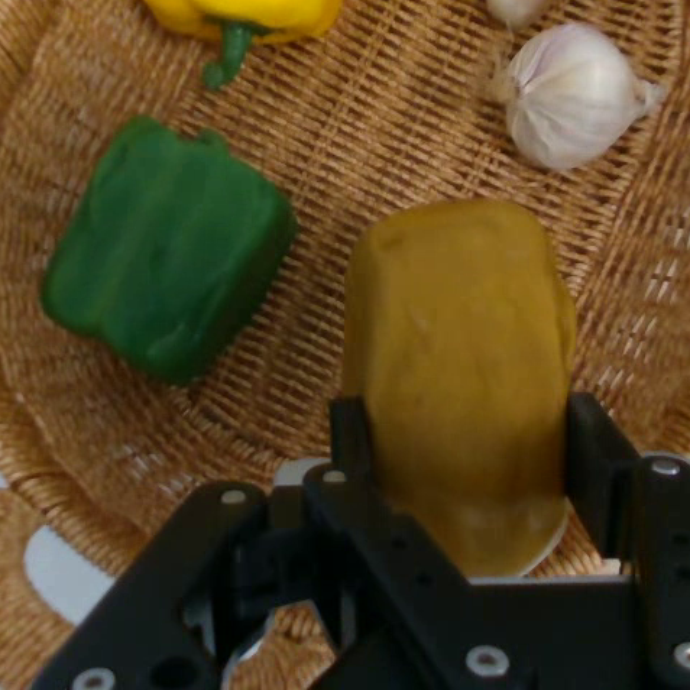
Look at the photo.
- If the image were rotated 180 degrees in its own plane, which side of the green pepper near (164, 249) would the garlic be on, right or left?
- left
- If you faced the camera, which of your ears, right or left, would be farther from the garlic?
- right
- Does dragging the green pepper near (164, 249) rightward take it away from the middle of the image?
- no
